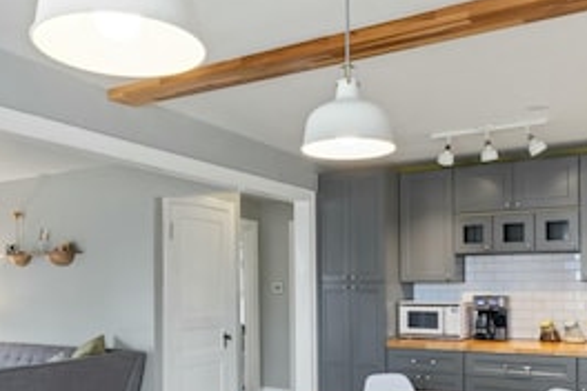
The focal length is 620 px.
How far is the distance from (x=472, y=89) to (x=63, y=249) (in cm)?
377

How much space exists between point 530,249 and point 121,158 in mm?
2920

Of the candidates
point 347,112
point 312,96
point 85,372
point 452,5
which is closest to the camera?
point 347,112

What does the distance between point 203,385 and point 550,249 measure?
303cm

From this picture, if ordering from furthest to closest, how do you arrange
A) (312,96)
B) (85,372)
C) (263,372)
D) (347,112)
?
(263,372) > (85,372) > (312,96) > (347,112)

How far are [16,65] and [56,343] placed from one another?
10.9 ft

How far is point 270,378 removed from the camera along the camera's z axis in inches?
274

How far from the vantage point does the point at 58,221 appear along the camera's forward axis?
227 inches

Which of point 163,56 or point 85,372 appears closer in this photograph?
point 163,56

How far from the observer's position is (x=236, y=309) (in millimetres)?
5671

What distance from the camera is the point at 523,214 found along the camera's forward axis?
4.55 metres

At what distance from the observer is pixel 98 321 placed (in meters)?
5.32

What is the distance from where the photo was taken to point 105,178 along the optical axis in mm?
5504

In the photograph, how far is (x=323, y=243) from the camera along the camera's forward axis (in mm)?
5220

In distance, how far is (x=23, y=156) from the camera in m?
5.10

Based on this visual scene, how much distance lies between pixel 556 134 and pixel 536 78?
120 centimetres

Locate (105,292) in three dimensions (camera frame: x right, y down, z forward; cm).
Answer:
(-160, 85, 532)

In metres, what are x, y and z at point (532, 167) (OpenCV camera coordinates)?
(1.75, -0.18, 4.55)

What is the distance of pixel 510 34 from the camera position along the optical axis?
275 cm

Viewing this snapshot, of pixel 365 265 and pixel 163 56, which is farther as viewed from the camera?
pixel 365 265

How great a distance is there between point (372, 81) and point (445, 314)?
7.09ft

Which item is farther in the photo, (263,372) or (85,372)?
(263,372)

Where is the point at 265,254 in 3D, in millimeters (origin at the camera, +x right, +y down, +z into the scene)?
(-317, 726, 7259)
